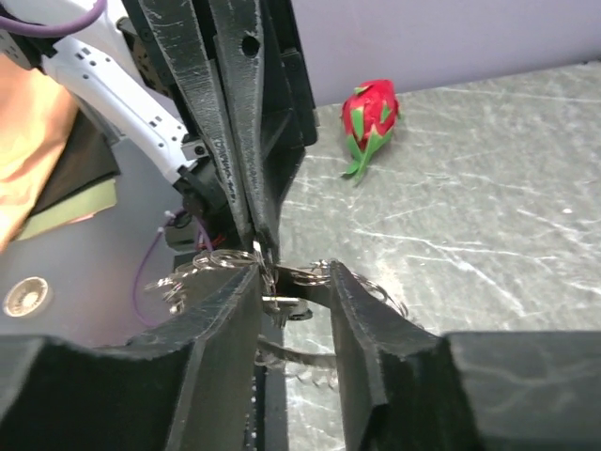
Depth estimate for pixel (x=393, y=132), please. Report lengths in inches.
26.7 inches
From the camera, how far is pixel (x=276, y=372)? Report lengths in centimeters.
46.9 centimeters
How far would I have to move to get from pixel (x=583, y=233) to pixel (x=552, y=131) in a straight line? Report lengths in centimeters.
21.1 centimeters
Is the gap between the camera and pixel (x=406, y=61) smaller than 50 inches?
yes
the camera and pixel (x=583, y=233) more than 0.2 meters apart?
yes
